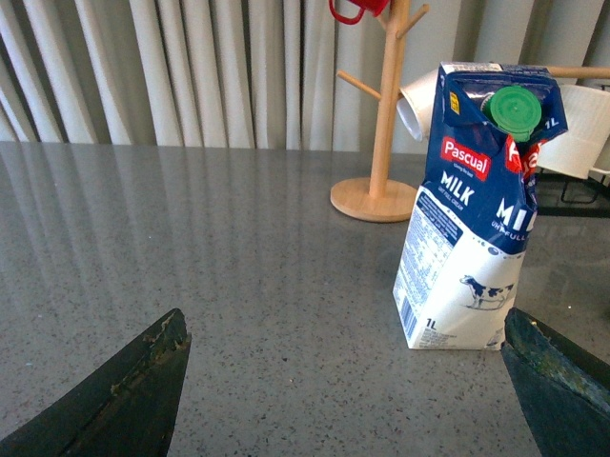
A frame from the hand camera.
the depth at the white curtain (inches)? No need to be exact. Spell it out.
Twenty-six inches

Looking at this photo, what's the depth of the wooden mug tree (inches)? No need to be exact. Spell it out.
Twenty inches

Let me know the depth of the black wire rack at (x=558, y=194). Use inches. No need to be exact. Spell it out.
Twenty-two inches

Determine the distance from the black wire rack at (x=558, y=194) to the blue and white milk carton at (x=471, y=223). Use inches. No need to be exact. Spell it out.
Sixteen inches

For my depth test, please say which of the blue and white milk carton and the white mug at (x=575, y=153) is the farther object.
The white mug

